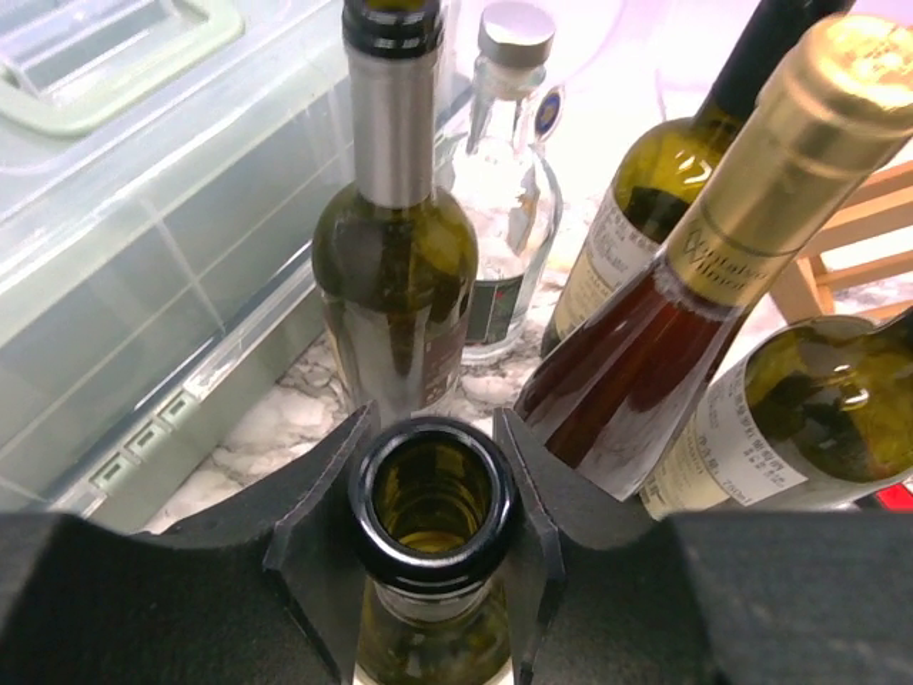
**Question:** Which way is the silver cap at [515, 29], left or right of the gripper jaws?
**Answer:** right

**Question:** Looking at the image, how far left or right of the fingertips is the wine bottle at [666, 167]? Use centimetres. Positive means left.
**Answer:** -10

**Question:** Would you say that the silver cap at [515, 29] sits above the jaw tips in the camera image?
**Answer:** yes

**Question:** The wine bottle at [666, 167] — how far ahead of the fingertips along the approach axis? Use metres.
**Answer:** 0.15

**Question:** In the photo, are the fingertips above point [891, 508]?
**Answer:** yes

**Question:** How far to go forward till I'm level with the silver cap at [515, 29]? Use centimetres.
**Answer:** 18

